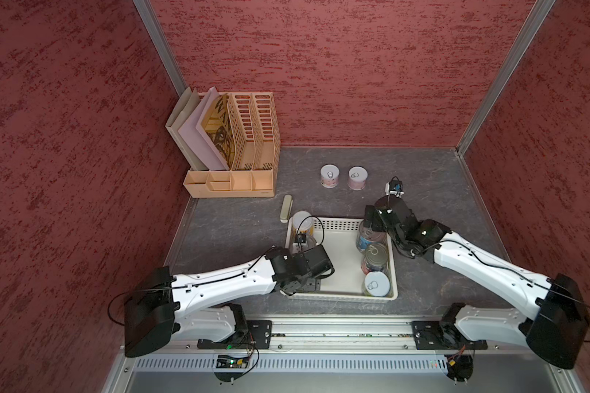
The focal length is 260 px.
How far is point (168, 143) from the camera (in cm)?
94.7
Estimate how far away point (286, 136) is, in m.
1.224
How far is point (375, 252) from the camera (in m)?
0.804
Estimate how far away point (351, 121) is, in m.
1.158
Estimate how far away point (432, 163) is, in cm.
118.5
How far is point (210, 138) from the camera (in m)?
0.944
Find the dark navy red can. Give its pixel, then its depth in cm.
(376, 258), 80.1 cm
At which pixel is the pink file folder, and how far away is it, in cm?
(191, 128), 90.3 cm
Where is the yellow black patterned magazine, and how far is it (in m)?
(218, 123), 1.015 m
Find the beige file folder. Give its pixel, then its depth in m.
(193, 162), 0.991 m
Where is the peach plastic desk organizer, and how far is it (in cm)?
(229, 143), 108.0 cm
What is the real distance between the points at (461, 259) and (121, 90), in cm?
94.1
